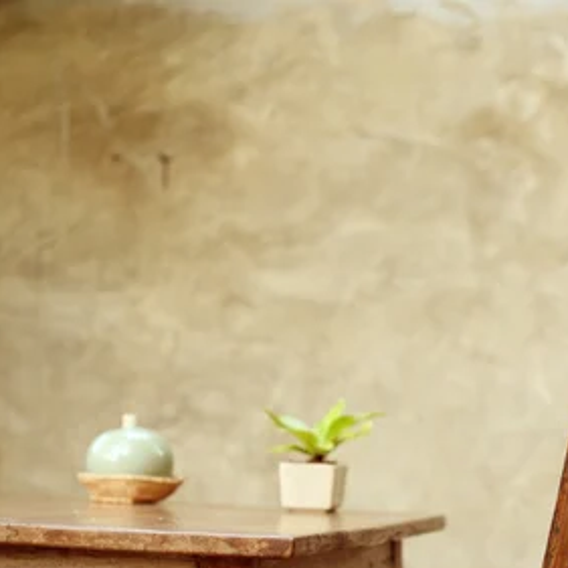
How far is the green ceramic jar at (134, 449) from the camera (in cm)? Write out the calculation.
Endpoints: (84, 456), (173, 456)
True span ≈ 15.0 cm
Span in the image = 173 - 84 = 89 px
Focal length ≈ 1840 px
Depth = focal length * true span / span in the image = 1840 * 15.0 / 89 = 310.1 cm
